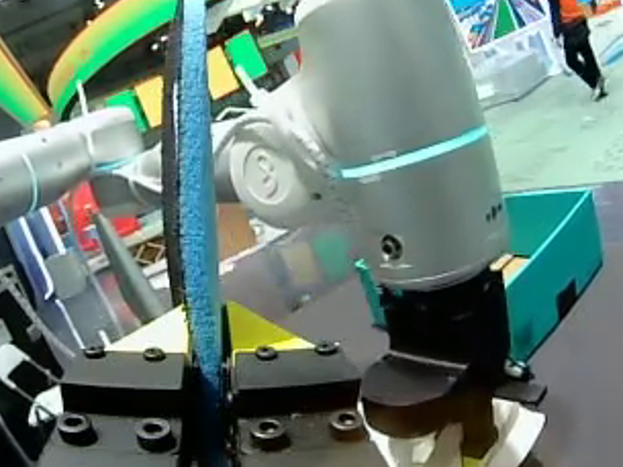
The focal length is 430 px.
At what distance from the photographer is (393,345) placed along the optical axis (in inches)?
11.52

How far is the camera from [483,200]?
0.232 metres

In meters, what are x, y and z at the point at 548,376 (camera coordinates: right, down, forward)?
(0.330, 0.205, 0.507)

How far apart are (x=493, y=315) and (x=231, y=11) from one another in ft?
28.009

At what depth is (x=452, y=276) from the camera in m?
0.234

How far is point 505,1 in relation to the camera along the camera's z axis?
226.30 inches

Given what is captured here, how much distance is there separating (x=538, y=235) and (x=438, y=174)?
2.174 ft

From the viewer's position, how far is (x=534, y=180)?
3.011 metres

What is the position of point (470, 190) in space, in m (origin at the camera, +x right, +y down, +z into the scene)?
(0.088, -0.020, 0.227)

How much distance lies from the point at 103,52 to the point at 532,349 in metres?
7.744

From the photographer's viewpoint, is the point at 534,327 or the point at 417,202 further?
the point at 534,327

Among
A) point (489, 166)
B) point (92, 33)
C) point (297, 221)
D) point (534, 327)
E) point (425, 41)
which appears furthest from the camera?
point (92, 33)

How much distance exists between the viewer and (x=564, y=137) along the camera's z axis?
3.423 metres

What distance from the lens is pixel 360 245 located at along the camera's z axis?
0.870ft

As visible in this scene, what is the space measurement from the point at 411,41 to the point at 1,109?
8.342 m

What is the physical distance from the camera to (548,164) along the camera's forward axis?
10.217 ft
